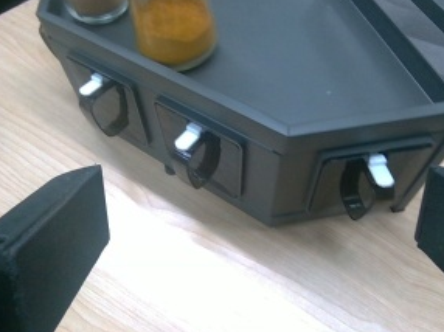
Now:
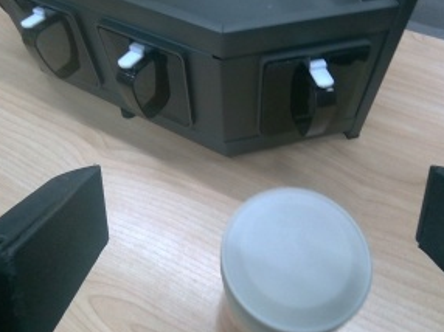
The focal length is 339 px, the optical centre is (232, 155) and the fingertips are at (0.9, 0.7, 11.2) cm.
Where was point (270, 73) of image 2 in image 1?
[328, 167]
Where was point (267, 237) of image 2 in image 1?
out of view
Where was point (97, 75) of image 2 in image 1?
[145, 135]
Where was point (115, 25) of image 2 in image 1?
[173, 104]
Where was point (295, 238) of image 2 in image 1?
out of view
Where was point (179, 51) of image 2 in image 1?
[238, 140]
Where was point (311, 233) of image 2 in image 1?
out of view
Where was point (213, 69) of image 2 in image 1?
[271, 159]
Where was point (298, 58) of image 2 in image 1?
[358, 155]
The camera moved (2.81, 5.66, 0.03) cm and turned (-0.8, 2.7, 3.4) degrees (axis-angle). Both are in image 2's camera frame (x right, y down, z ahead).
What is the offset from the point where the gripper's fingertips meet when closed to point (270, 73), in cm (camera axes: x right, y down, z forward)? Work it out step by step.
Same point in image 1: (328, 167)
Lens distortion: small
Corrected for the turn = (328, 167) rotated by (0.8, -2.7, -3.4) degrees = (311, 157)
Disparity in y = 157 − 73 = 84 px
Pixels from centre = 157 − 155 = 2 px
Depth = (focal length × move down − pixels from centre × move ahead) / disparity = (339 × 5.66 − 2 × 0.03) / 84 = (1918.74 − 0.06) / 84 = 1918.68 / 84 = 22.8 cm
Right of the camera = (x − centre x) × depth / focal length = (270 − 232) × 22.8 / 339 = 2.6 cm
Down from the camera = (y − centre y) × depth / focal length = (73 − 155) × 22.8 / 339 = -5.5 cm
Offset = (right, down, depth) − fingertips = (2.6, -5.5, 22.8) − (0.9, 0.7, 11.2) = (1.7, -6.2, 11.6) cm
Between the fingers? no
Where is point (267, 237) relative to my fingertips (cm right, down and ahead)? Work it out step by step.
Same point in image 1: out of view, so can't triangulate
Depth by eye ≈ 12.6 cm
Right of the camera = (x − centre x) × depth / focal length = (267 − 232) × 12.6 / 339 = 1.3 cm
Down from the camera = (y − centre y) × depth / focal length = (237 − 155) × 12.6 / 339 = 3.0 cm
Offset = (right, down, depth) − fingertips = (1.3, 3.0, 12.6) − (0.9, 0.7, 11.2) = (0.4, 2.3, 1.4) cm
Between the fingers? no
